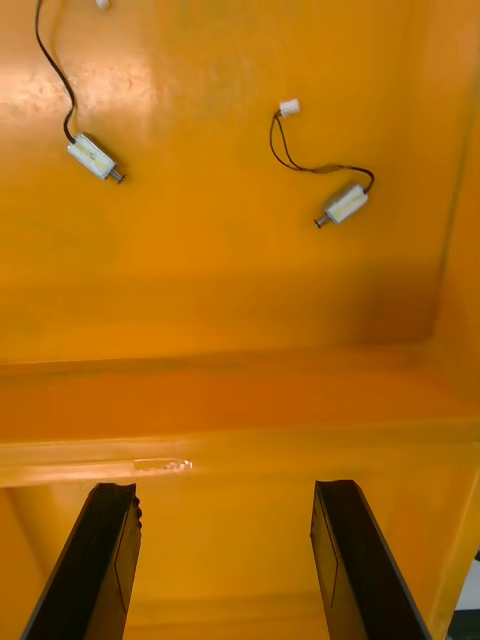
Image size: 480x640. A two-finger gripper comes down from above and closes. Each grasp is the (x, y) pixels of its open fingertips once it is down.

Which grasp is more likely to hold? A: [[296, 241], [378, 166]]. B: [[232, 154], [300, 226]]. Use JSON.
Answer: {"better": "A", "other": "misses"}

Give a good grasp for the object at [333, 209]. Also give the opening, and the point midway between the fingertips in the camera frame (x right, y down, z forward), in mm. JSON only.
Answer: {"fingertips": [[318, 182], [354, 229]], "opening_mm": 33, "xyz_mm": [56, -55, 207]}

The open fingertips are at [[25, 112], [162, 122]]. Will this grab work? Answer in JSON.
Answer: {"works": false, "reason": "slips"}

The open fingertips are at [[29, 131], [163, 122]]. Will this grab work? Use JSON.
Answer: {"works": false, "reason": "slips"}

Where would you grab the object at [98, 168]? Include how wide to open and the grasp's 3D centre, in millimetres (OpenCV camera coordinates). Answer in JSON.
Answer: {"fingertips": [[83, 186], [121, 134]], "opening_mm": 33, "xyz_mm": [-64, -74, 195]}

